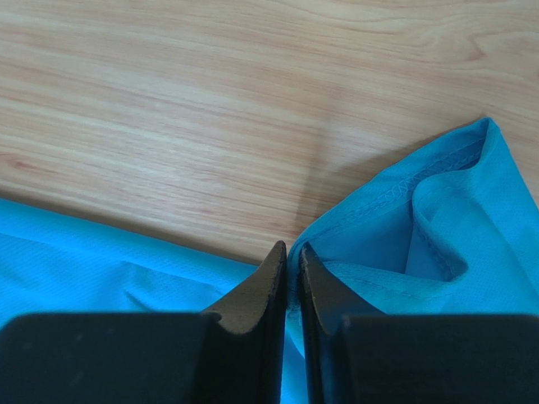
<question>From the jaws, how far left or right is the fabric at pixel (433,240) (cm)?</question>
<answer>Right by 6.1 cm</answer>
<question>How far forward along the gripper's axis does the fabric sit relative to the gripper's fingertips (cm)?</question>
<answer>Roughly 0.6 cm</answer>
